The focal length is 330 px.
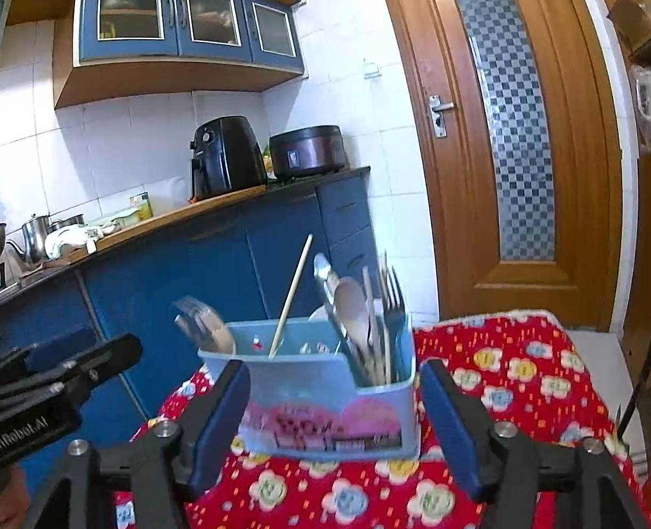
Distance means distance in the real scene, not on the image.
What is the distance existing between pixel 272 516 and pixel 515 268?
1.341 metres

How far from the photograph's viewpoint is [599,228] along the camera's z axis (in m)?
0.968

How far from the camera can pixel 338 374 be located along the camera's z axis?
0.238 metres

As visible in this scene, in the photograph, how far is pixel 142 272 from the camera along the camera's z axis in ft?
2.067

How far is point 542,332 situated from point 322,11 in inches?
64.14

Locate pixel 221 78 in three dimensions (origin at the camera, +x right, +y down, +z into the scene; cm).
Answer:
(-45.1, -80.6, 119.6)

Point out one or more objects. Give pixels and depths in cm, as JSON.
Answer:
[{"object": "light blue utensil caddy", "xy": [326, 406], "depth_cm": 25.2}, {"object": "wooden spoon", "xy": [352, 311], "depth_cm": 28.5}, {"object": "lone chopstick", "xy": [290, 295], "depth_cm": 31.4}, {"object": "red flowered tablecloth", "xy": [359, 497], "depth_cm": 23.0}]

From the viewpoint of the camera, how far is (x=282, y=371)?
25.0 cm

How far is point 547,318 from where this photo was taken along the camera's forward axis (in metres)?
0.416

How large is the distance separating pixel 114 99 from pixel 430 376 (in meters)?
1.373

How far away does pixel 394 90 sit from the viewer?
1257mm

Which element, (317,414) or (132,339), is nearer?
(132,339)

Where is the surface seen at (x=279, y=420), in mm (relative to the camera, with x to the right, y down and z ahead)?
(-42, 141, 269)

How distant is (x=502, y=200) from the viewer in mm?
1176

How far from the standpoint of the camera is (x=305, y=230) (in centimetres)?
111.7

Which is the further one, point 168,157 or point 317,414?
point 168,157

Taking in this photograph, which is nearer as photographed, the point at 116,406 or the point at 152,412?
the point at 116,406

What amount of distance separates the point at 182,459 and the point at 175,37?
1215mm
